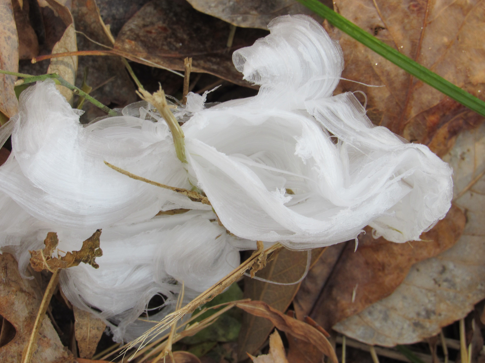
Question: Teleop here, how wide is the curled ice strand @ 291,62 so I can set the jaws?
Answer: ~2 cm

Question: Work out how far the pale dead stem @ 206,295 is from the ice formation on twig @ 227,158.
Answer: ~3 cm

